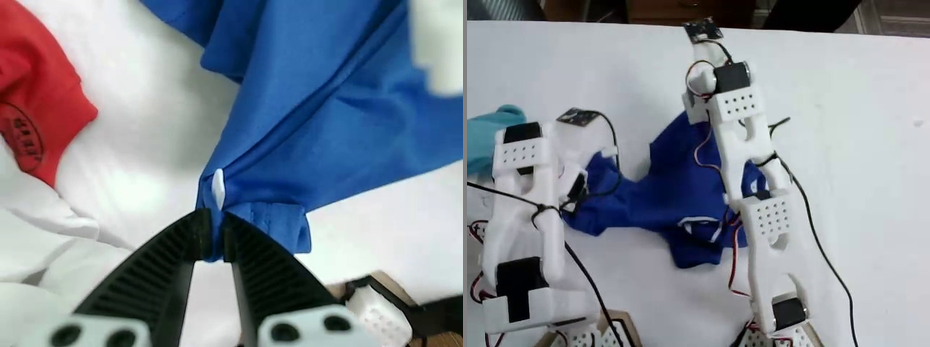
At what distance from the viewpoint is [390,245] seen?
210 millimetres

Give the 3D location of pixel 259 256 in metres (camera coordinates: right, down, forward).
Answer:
(0.009, 0.026, 0.101)

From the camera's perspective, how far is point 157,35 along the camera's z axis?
0.447 feet

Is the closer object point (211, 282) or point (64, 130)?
point (64, 130)

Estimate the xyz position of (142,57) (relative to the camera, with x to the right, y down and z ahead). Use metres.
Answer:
(-0.038, -0.050, 0.140)

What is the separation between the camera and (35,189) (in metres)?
0.144

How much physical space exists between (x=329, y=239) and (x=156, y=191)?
4.29 inches

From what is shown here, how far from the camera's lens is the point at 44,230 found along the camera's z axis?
6.35 inches

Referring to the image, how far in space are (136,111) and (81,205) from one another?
0.206ft

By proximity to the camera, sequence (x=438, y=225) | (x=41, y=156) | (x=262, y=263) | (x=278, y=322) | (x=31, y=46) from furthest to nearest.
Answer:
(x=438, y=225)
(x=41, y=156)
(x=31, y=46)
(x=262, y=263)
(x=278, y=322)

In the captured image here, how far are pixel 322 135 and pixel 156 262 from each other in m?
0.088

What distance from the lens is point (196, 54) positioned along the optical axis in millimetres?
141

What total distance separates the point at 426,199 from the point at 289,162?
0.101 m

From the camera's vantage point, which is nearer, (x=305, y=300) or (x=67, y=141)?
(x=305, y=300)

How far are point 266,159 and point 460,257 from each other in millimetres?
170

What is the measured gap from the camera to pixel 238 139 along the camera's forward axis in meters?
0.134

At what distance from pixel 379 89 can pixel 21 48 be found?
0.468 ft

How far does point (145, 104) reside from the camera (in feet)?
0.494

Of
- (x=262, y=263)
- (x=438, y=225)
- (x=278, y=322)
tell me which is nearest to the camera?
(x=278, y=322)

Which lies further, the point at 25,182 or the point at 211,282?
the point at 211,282

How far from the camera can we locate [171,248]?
0.105m

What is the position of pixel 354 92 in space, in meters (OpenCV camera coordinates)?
(0.053, -0.035, 0.141)

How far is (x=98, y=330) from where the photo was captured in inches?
2.83
